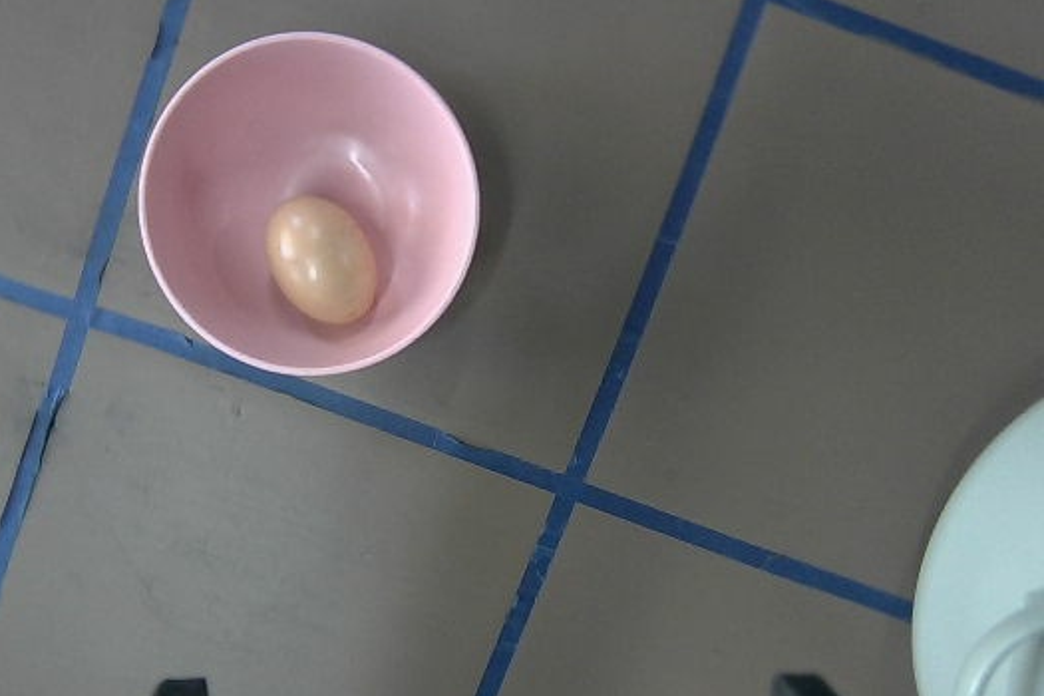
breadth of the tan egg:
4.4 centimetres
the tan egg observed depth:
38.0 centimetres
